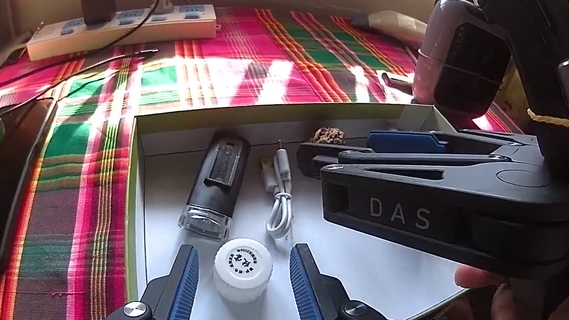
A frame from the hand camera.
- Would you mind estimating how wide the white lid is? Use millimeters.
- 26 millimetres
